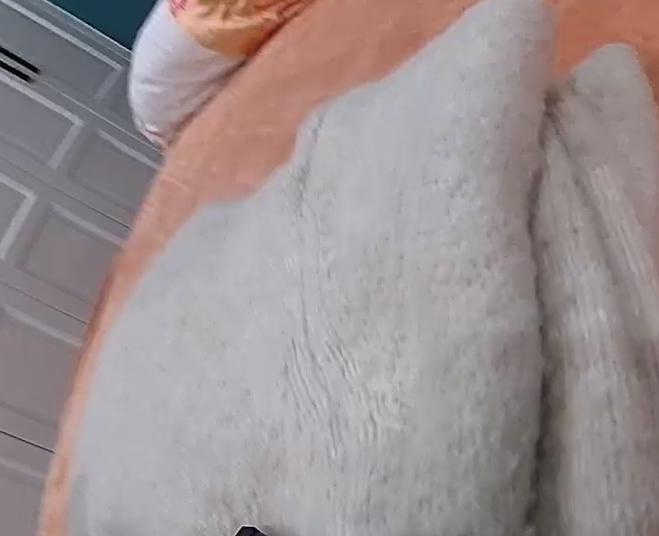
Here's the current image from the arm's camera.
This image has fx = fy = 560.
1. Checking: how far is the sweater at (x=390, y=377) from pixel (x=335, y=22)? Tell me briefly.
Best guess: 597 mm.
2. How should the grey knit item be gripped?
Gently, without snagging the knit.
3. Estimate the distance from the camera to pixel (x=161, y=17). Tell me briefly.
About 1077 mm.
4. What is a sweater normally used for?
It is worn on the upper body to keep warm.
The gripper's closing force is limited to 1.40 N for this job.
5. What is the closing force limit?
The closing force limit is 1.40 N.
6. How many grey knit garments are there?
There is one grey knit garment.
7. i need the depth for the sweater at (x=390, y=377)
Tell me briefly.
Around 105 mm.
8. quick q: pixel (x=335, y=22) farther from cam than pixel (x=291, y=186)? (Y/N)
Y
